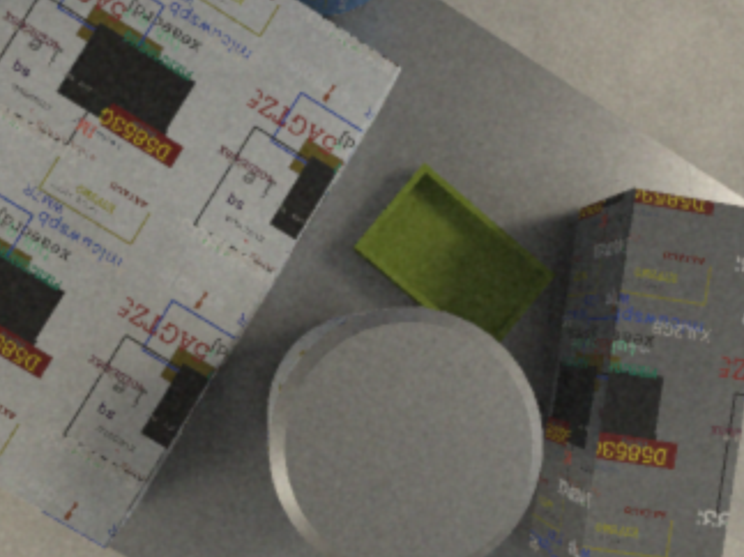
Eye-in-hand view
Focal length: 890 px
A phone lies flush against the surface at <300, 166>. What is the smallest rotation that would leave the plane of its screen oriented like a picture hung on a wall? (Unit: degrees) 90
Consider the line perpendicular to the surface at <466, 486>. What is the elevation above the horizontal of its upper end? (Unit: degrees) 90
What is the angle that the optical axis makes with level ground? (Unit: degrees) 83
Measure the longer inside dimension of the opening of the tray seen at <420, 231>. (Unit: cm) 6.0
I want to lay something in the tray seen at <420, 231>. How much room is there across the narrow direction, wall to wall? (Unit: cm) 3.6
